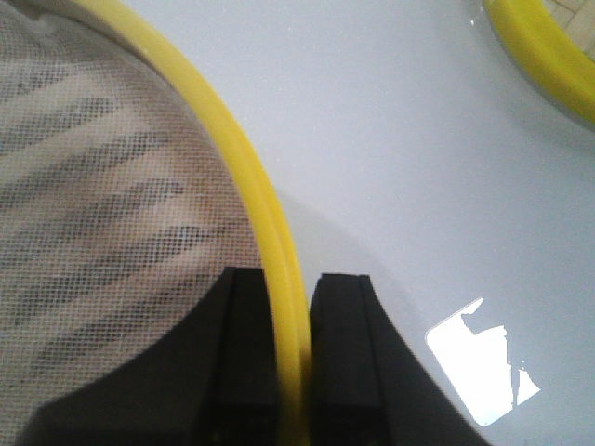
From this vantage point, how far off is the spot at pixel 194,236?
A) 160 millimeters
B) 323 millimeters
A

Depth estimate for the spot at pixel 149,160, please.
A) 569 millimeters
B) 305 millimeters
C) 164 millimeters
C

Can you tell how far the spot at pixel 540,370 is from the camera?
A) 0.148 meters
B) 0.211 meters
B

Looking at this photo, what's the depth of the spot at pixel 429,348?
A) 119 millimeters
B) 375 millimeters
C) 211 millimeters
C

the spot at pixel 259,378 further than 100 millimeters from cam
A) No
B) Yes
A

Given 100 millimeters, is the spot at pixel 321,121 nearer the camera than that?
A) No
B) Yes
A

